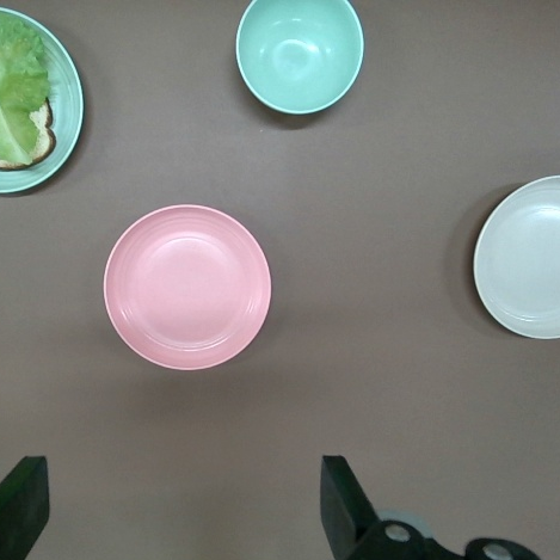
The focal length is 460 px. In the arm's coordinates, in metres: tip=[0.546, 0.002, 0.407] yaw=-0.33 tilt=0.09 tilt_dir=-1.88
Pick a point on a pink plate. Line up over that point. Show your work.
Pink plate: at (185, 271)
Where the gripper would land: (206, 282)
Offset right in the image ~ -0.024 m
Offset up in the image ~ 0.015 m
Image right, in the arm's axes = (cos(yaw), sin(yaw)) = (cos(-0.33), sin(-0.33)) = (0.946, -0.324)
Image up, in the arm's axes = (-sin(yaw), cos(yaw)) = (0.324, 0.946)
Move = offset right * image right + offset up * image up = -0.024 * (0.946, -0.324) + 0.015 * (0.324, 0.946) = (-0.018, 0.022) m
Target = tip + move = (0.546, 0.002) + (-0.018, 0.022) = (0.528, 0.024) m
Length of the move = sqrt((-0.018)**2 + 0.022**2) = 0.028 m
Lined up already (within 0.02 m)? 0.028 >= 0.02, so no
